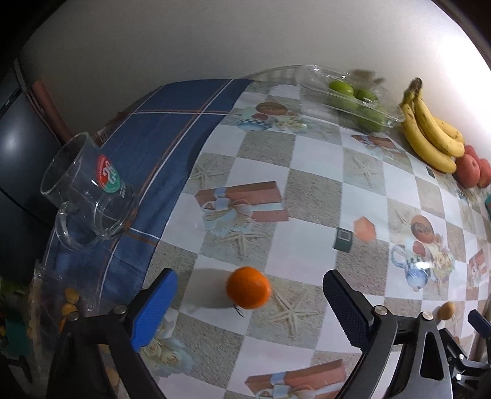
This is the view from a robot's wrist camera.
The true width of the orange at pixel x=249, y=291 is 1.3 in.
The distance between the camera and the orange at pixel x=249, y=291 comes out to 5.2 in.
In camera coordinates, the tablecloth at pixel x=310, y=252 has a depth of 6.9 in.
